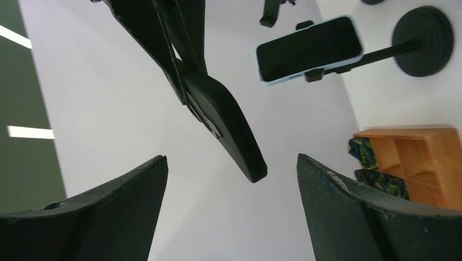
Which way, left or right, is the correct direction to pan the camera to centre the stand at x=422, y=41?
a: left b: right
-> b: right
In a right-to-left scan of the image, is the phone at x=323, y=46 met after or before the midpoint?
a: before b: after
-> a: before
